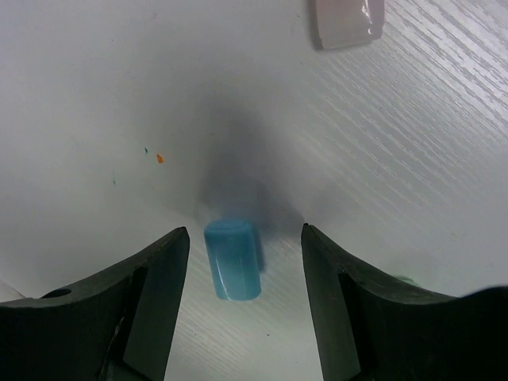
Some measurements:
Give the straight-line distance between the short blue eraser near <230, 240> and the tool tip.
9mm.
